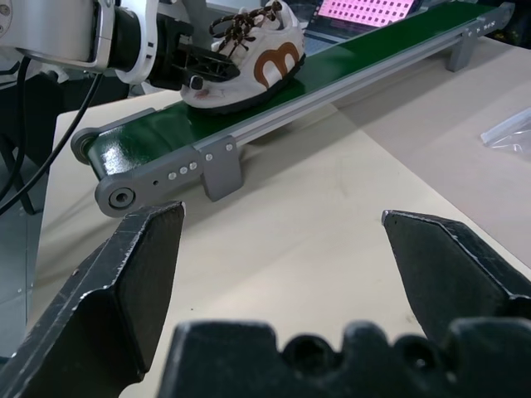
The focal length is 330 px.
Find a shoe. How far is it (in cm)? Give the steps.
Location: (262, 41)
Endpoints: (227, 17), (255, 105)
Span in the image = √((255 − 227)² + (105 − 17)²) = 92 px
Real span ≈ 8.6 cm
Distance from the camera = focal length × real span ÷ span in the image = 330 × 8.6 ÷ 92 = 30.8 cm
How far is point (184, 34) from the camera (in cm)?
27.9
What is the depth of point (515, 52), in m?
0.523
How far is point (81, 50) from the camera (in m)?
0.241
